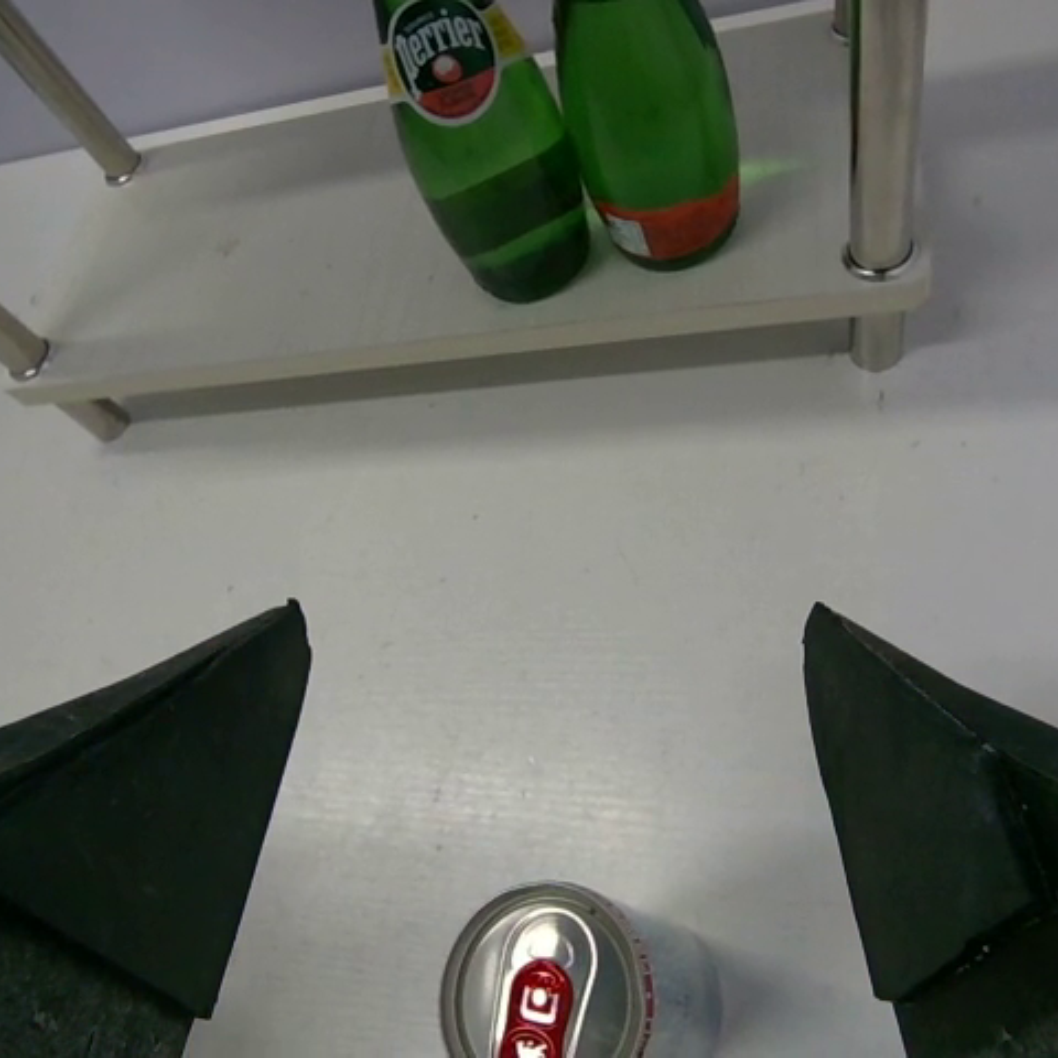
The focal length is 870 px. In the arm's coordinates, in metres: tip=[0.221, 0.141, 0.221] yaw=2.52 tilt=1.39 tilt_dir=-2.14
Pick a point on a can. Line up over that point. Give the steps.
Can: pixel (556, 970)
Going straight down, the gripper lands at: (734, 836)
Offset right in the picture ≈ -0.027 m
Offset up in the picture ≈ -0.050 m
Picture right, in the arm's axes = (cos(yaw), sin(yaw)) = (cos(2.52), sin(2.52)) = (-0.813, 0.582)
Picture up, in the arm's axes = (-sin(yaw), cos(yaw)) = (-0.582, -0.813)
Move = offset right * picture right + offset up * picture up = -0.027 * (-0.813, 0.582) + (-0.050) * (-0.582, -0.813) = (0.051, 0.025) m
New position = tip + move = (0.221, 0.141) + (0.051, 0.025) = (0.272, 0.166) m
Distance to move = sqrt(0.051^2 + 0.025^2) = 0.057 m
Already lined up (within 0.02 m)? 0.057 >= 0.02, so no
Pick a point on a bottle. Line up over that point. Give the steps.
Bottle: pixel (492, 164)
Going straight down, the gripper lands at: (734, 836)
Offset right in the picture ≈ -0.057 m
Offset up in the picture ≈ 0.232 m
Picture right, in the arm's axes = (cos(yaw), sin(yaw)) = (cos(2.52), sin(2.52)) = (-0.813, 0.582)
Picture up, in the arm's axes = (-sin(yaw), cos(yaw)) = (-0.582, -0.813)
Move = offset right * picture right + offset up * picture up = -0.057 * (-0.813, 0.582) + 0.232 * (-0.582, -0.813) = (-0.089, -0.222) m
New position = tip + move = (0.221, 0.141) + (-0.089, -0.222) = (0.132, -0.081) m
Distance to move = sqrt((-0.089)^2 + (-0.222)^2) = 0.239 m
Already lined up (within 0.02 m)? 0.239 >= 0.02, so no
